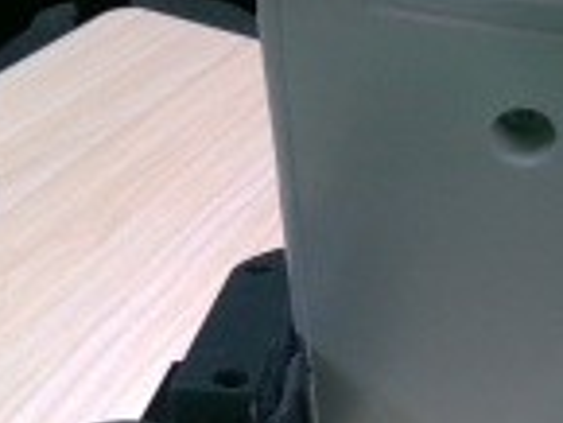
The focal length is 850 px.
[request] Say which is more distant from the camera: the spot at (x=514, y=56) or the spot at (x=211, y=133).
[reply] The spot at (x=211, y=133).
[request] What's the z-distance of the spot at (x=75, y=122) from the camera?
[reply] 0.580 m.
[request] Ranking the spot at (x=409, y=75) and the spot at (x=29, y=122) by distance from the camera, which comes out farther?
[reply] The spot at (x=29, y=122).
[request] What is the true 3D distance from the spot at (x=409, y=75) to the spot at (x=75, y=122)?
[reply] 0.537 m.
[request] For this image, is the spot at (x=471, y=393) less than 0.2 m away from the camera? Answer yes or no.
[reply] Yes.
[request] Estimate how far the spot at (x=471, y=393) lies from the spot at (x=514, y=56) in the physical scene.
[reply] 0.037 m.
[request] What's the length of the vector from the spot at (x=211, y=133) to the spot at (x=316, y=254)?
[reply] 0.485 m.
